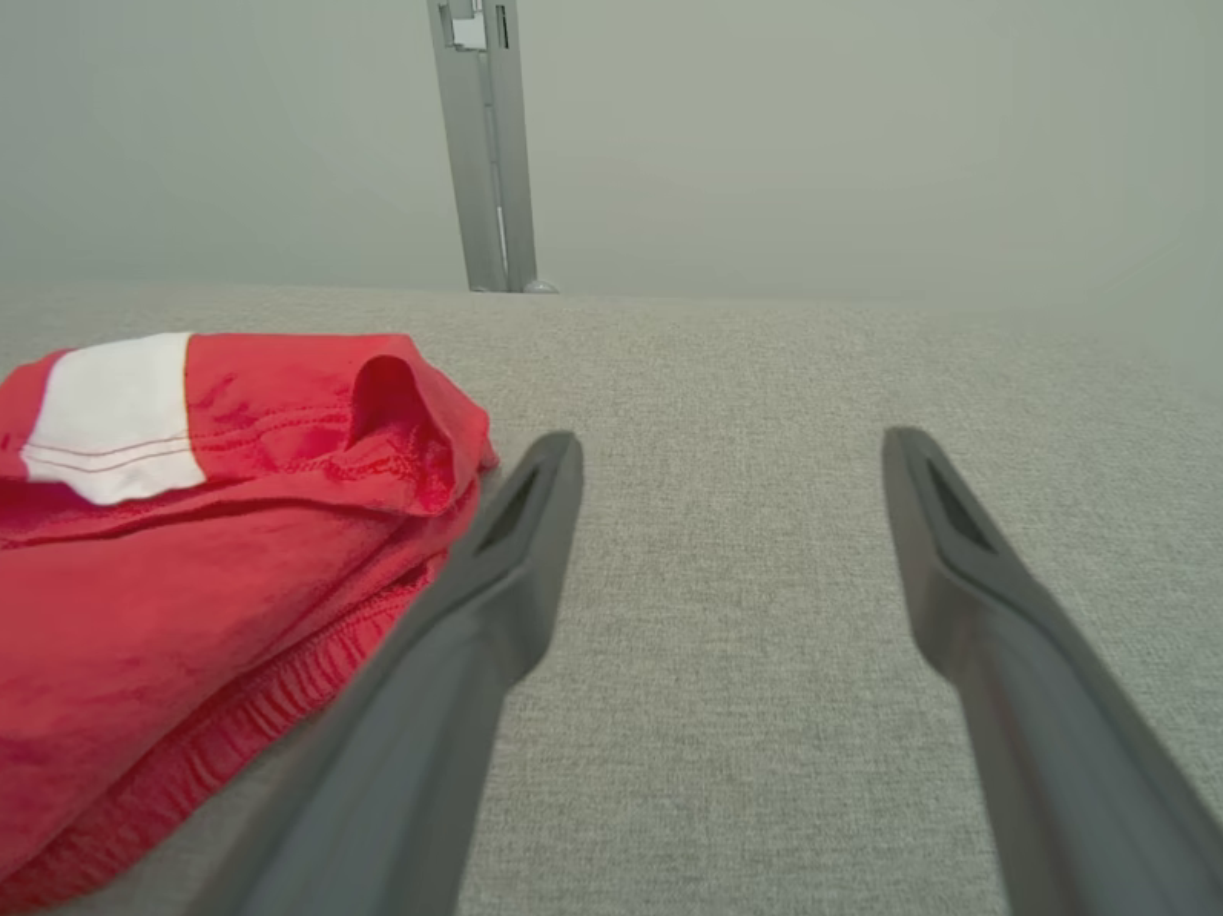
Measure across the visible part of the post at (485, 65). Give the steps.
True size ≈ 7.6 cm
Endpoints: (436, 70), (520, 62)
Size in the image = √((520 - 436)² + (70 - 62)²) = 84 px
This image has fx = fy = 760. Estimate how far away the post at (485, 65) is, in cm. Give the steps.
Depth = focal length × true size / size in the image = 760 × 7.6 / 84 = 68.8 cm
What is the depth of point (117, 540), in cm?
18.5
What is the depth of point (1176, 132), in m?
0.71
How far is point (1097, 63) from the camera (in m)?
0.68
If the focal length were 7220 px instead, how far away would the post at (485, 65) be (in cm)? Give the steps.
Depth = focal length × true size / size in the image = 7220 × 7.6 / 84 = 653.2 cm
